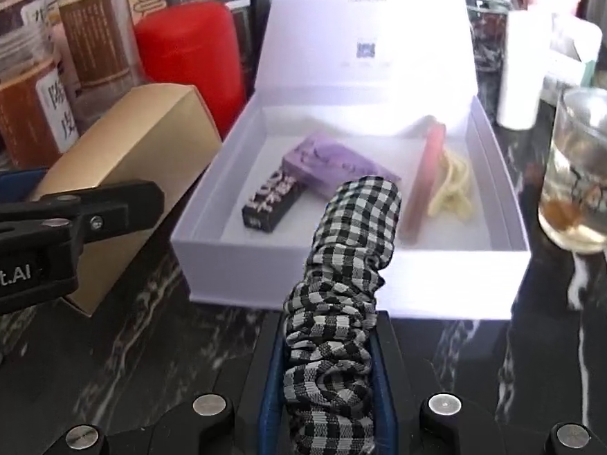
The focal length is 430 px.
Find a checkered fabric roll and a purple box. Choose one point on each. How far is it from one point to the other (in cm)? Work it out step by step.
Checkered fabric roll: pixel (329, 310), depth ≈ 11.0 cm
Purple box: pixel (322, 164), depth ≈ 34.9 cm
Gap across the image ≈ 6.4 cm
Depth gap = 34.9 - 11.0 = 23.9 cm
Distance = √(gap across the image² + depth gap²) = √(6.4² + 23.9²) = 24.7 cm
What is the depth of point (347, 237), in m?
0.132
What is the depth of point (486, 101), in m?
0.501
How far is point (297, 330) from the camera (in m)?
0.107
